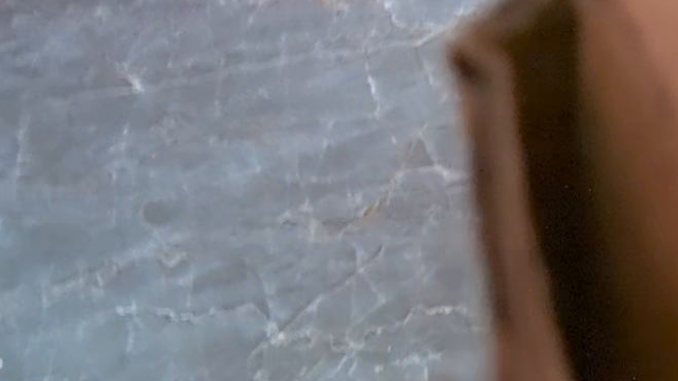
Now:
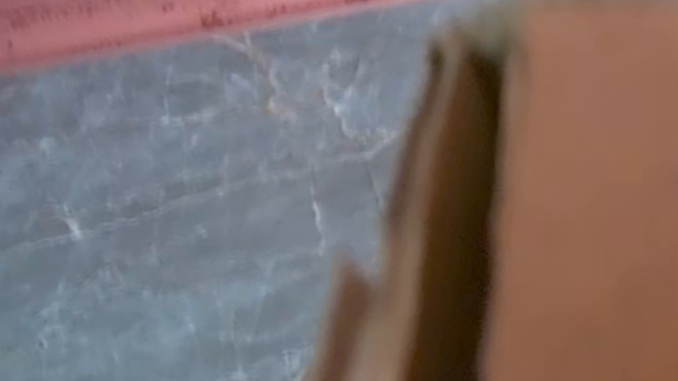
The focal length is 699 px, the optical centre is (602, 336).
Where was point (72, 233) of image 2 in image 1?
[134, 87]
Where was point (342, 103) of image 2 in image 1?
[391, 0]
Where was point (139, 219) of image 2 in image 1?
[201, 80]
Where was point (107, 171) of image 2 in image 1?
[166, 39]
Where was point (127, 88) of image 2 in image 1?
out of view
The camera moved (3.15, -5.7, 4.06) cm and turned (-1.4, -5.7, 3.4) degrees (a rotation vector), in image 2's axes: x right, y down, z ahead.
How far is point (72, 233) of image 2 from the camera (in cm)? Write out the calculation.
Same point in image 1: (134, 87)
Lens distortion: small, but non-square pixels can throw off triangulation
Depth by eye: about 26.9 cm
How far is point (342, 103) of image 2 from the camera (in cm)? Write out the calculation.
Same point in image 1: (391, 0)
Lens distortion: small, but non-square pixels can throw off triangulation
Depth by eye: about 27.7 cm
